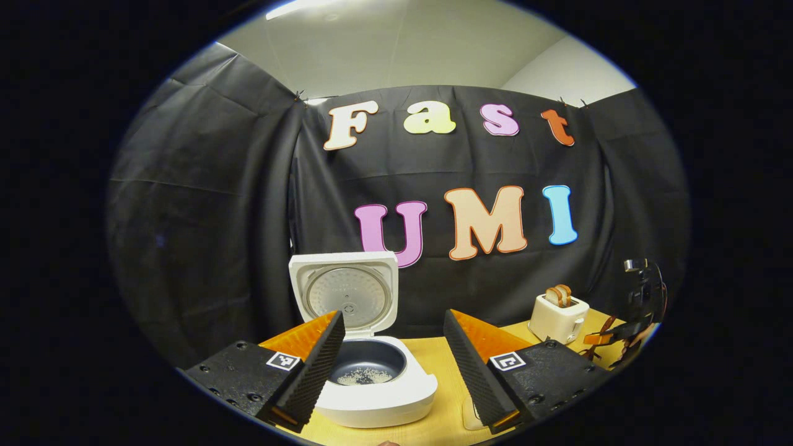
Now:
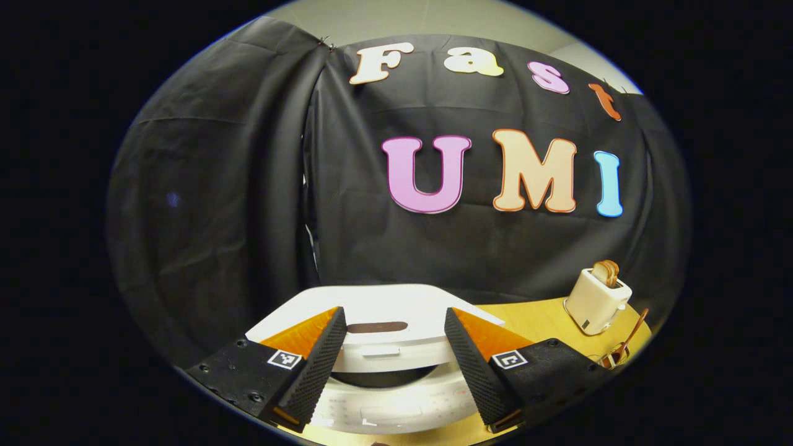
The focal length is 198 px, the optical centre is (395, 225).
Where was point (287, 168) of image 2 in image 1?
[277, 234]
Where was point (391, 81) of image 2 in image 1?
[358, 148]
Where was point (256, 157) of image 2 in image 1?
[251, 225]
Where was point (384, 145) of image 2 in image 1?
[356, 211]
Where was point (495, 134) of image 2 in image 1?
[447, 195]
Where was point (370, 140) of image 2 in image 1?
[344, 207]
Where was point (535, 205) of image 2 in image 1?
[487, 251]
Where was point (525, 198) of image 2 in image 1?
[477, 246]
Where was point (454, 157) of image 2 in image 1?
[414, 220]
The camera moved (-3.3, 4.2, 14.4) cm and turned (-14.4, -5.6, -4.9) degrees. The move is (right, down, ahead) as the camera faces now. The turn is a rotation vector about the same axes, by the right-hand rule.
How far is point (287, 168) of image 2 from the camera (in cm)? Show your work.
In image 1: (277, 234)
Lens distortion: too large to triangulate
Depth ~ 57.4 cm
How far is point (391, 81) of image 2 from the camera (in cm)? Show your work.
In image 1: (358, 148)
Lens distortion: too large to triangulate
Depth ~ 56.7 cm
